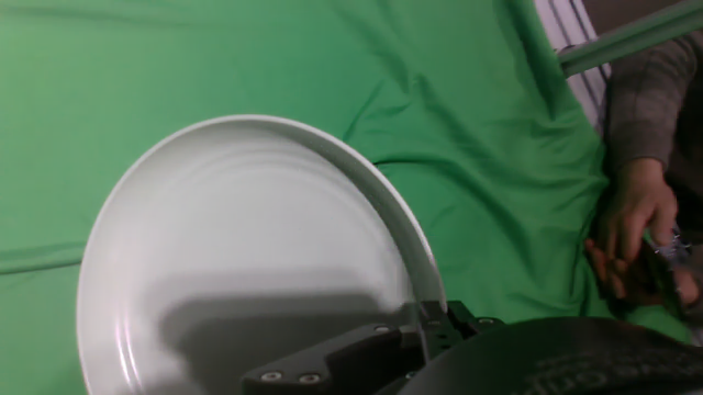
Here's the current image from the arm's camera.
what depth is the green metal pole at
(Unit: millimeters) 520 millimetres
